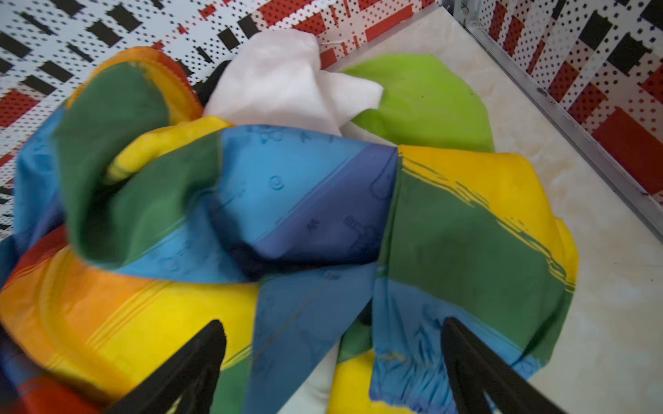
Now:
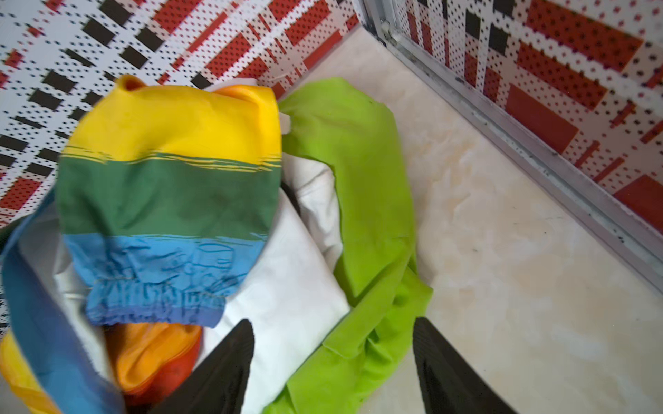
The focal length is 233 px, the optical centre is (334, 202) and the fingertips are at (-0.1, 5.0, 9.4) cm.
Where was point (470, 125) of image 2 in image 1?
[569, 143]
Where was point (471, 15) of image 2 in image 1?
[599, 19]
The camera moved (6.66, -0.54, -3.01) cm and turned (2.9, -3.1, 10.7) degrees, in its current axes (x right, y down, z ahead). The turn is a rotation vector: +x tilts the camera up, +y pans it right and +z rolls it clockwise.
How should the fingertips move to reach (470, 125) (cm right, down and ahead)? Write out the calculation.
Same point in image 1: (569, 143)
Lens distortion: small
Without the rotation = (569, 143) rotated by (-2.9, 3.1, -10.7) degrees = (577, 107)
Disparity in x = 577 − 470 = 107 px
Pixels from centre = 577 − 334 = 243 px
Depth = (focal length × move right − pixels from centre × move ahead) / disparity = (233 × 6.66 − 243 × (-3.01)) / 107 = (1551.78 − (-731.43)) / 107 = 2283.21 / 107 = 21.3 cm
Right of the camera ≈ 12.5 cm
Down from the camera ≈ -6.6 cm
From the fingertips = (right, down, depth) − fingertips = (12.5, -6.6, 21.3) − (-0.1, 5.0, 9.4) = (12.6, -11.6, 11.9) cm
Between the fingers? no
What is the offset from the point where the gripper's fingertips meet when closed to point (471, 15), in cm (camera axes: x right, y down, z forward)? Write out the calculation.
Same point in image 1: (599, 19)
Lens distortion: small
Without the rotation = (599, 19) rotated by (-2.9, 3.1, -10.7) degrees = (578, -20)
Disparity in x = 578 − 471 = 107 px
Pixels from centre = 578 − 334 = 244 px
Depth = (focal length × move right − pixels from centre × move ahead) / disparity = (233 × 6.66 − 244 × (-3.01)) / 107 = (1551.78 − (-734.44)) / 107 = 2286.22 / 107 = 21.4 cm
Right of the camera ≈ 12.6 cm
Down from the camera ≈ -16.2 cm
From the fingertips = (right, down, depth) − fingertips = (12.6, -16.2, 21.4) − (-0.1, 5.0, 9.4) = (12.7, -21.2, 12.0) cm
Between the fingers? no
